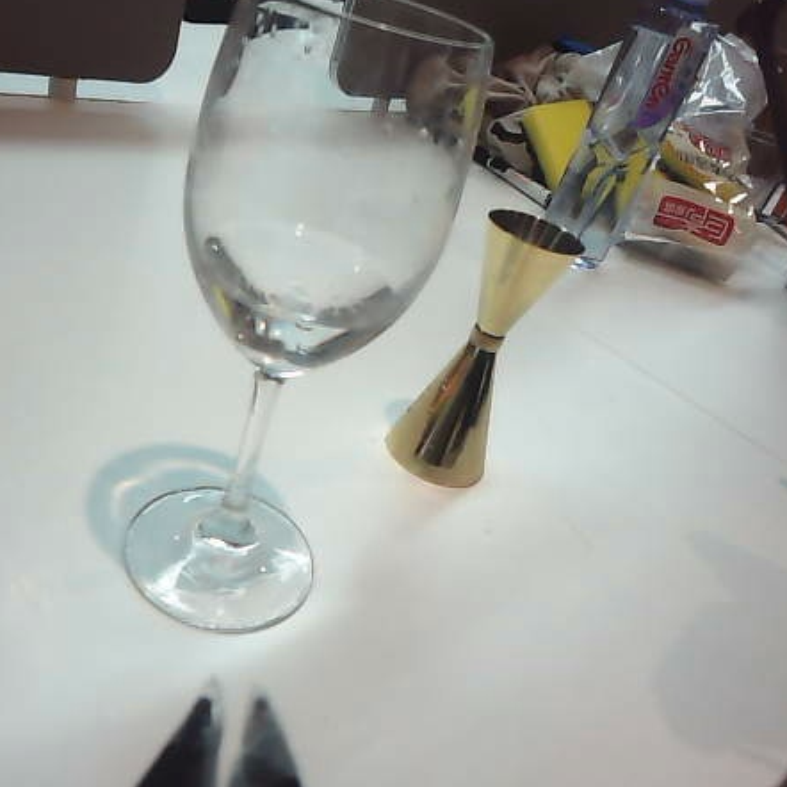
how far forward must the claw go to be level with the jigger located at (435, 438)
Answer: roughly 0.265 meters
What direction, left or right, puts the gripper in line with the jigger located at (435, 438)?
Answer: right
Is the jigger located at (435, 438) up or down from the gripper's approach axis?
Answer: down
